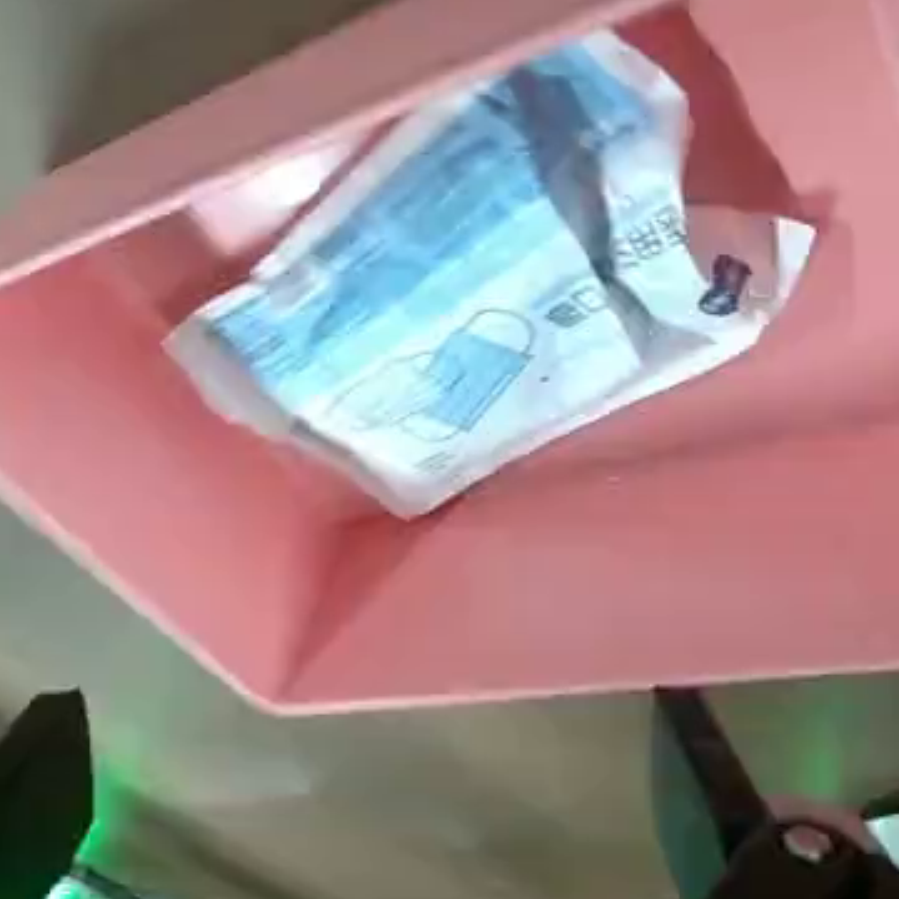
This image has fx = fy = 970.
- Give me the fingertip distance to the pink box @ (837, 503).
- Something like 25.3 centimetres.
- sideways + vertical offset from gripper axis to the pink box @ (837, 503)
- Move 15.6 centimetres to the right and 2.1 centimetres down.
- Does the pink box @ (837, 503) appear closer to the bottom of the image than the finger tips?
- No.
